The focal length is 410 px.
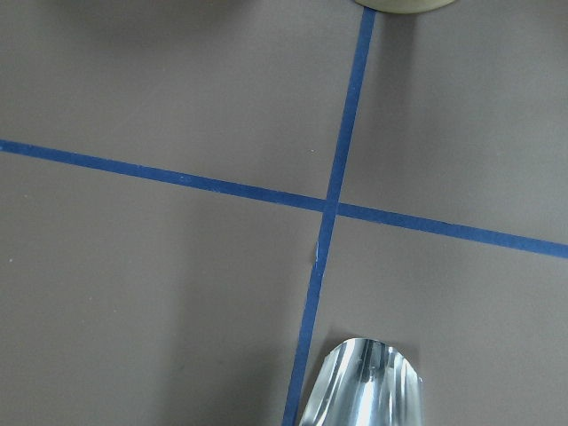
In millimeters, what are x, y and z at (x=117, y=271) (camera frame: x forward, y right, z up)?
(339, -138, -49)

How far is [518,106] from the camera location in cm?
30.6

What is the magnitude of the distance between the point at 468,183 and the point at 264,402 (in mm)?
231

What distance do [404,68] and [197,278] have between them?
0.231 m

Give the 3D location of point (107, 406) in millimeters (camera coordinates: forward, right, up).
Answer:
(338, -146, -160)

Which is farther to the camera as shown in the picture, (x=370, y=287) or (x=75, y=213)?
(x=75, y=213)

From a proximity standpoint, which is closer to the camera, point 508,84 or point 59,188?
point 508,84

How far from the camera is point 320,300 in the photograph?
0.320 meters

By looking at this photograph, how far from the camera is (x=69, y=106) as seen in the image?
0.345m

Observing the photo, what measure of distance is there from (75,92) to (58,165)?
63mm

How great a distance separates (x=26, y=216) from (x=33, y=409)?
0.164 meters

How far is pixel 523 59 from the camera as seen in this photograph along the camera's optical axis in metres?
0.306

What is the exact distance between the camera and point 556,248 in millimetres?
301

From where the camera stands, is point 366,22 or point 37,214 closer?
point 366,22

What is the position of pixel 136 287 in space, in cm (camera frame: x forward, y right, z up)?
(33.7, -12.2, -6.3)

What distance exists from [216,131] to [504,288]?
0.252m

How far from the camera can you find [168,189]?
1.099 ft

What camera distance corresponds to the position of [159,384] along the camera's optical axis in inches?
13.12

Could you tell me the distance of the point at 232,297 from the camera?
12.90 inches

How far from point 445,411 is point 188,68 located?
13.16 inches

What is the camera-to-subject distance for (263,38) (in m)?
0.328
